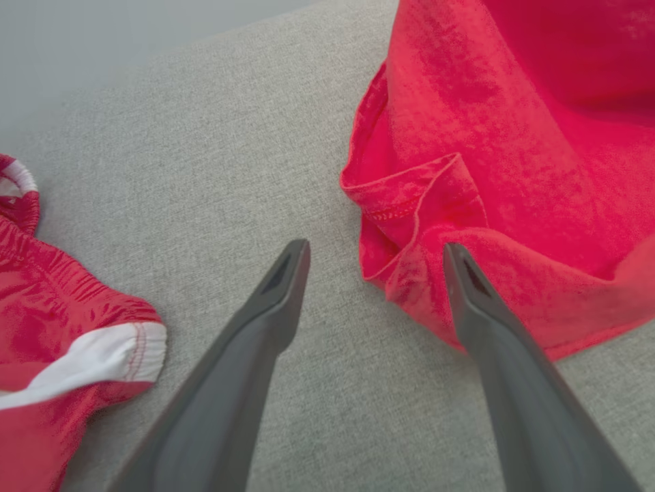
How far does the point at (57, 113) lie from the point of view of this shot, in mm? Roughly is fine. Answer in a sentence. The point at (57, 113) appears at a camera distance of 286 millimeters.
Between the point at (75, 331) and the point at (104, 402), which is further from where the shot was taken? Answer in a sentence. Measured from the camera, the farther of the point at (104, 402) and the point at (75, 331) is the point at (75, 331).
Is it the point at (230, 337) or the point at (489, 60) that's closer to the camera? Answer in a sentence. Between the point at (230, 337) and the point at (489, 60), the lens is nearest to the point at (230, 337).
How far away does the point at (591, 270) sit from the point where this was shot, in mm? Roughly is fine. Answer in a sentence. Looking through the camera, the point at (591, 270) is about 132 millimeters away.
